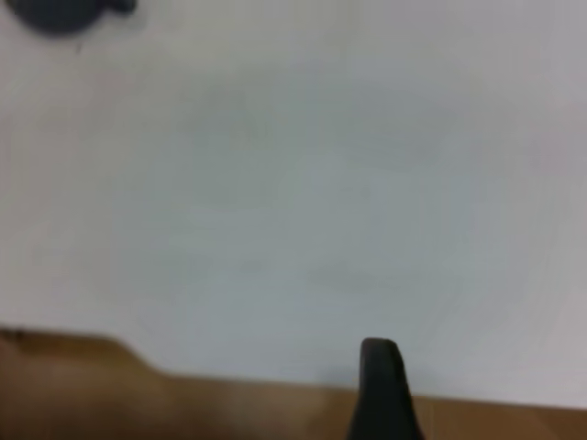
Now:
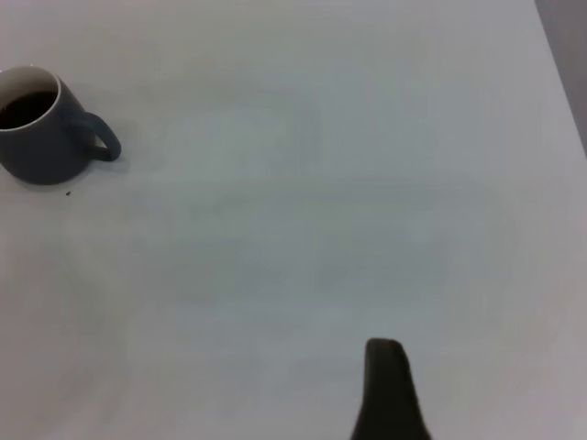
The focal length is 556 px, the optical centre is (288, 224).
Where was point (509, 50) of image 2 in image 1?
out of view
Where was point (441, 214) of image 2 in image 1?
[485, 129]
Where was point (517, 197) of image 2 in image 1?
[571, 119]
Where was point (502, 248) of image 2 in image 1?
[543, 175]
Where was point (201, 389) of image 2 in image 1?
[215, 287]
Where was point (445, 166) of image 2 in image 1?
[499, 73]
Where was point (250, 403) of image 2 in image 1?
[263, 306]
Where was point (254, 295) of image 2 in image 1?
[276, 198]
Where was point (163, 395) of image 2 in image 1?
[178, 289]
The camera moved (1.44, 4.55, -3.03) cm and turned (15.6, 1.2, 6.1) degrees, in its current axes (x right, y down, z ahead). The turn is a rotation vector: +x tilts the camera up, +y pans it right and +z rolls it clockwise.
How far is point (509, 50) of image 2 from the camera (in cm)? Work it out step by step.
Match in image 1: out of view, so can't triangulate
Depth ≈ 65.2 cm
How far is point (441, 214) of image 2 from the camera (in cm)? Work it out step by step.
Match in image 1: (485, 129)
Lens distortion: small
Without the rotation = (485, 129) rotated by (-15.6, -1.2, -6.1) degrees = (466, 262)
Disparity in y = 262 - 214 = 48 px
Pixels from centre = 262 - 224 = 38 px
Depth = (focal length * move down - pixels from centre * move ahead) / disparity = (556 * 4.55 - 38 * (-3.03)) / 48 = (2529.8 - (-115.14)) / 48 = 2644.94 / 48 = 55.1 cm
